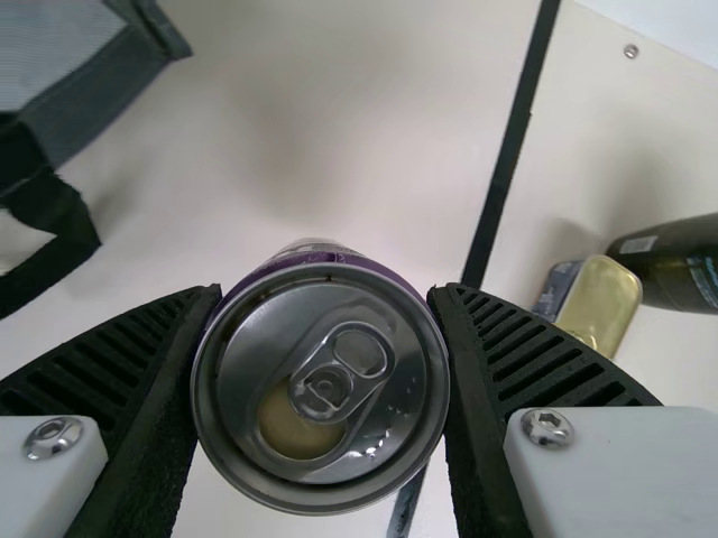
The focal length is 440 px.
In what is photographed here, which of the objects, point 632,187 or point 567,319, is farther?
point 632,187

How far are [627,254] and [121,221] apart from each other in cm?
39.8

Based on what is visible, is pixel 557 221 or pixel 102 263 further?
pixel 557 221

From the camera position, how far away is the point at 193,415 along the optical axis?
92 millimetres

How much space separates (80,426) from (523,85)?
0.412 m

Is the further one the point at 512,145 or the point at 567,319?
the point at 512,145

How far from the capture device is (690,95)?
0.414 m

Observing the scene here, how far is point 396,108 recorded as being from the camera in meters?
0.362

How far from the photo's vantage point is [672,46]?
411 millimetres

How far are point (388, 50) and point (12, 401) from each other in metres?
0.364

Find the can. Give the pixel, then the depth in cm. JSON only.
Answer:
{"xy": [325, 387], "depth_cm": 9.3}

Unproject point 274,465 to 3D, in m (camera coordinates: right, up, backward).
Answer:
(-0.018, -0.042, -0.094)

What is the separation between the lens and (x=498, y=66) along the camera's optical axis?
14.96 inches

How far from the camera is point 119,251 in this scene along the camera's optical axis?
0.320 metres

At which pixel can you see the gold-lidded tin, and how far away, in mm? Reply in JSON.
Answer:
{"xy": [601, 306], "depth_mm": 336}

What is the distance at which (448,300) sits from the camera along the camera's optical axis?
0.361 feet

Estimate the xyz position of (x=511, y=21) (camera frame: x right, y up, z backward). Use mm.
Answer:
(133, 217, -384)

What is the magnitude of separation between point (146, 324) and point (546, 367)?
83 millimetres

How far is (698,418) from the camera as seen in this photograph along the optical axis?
6.3 cm
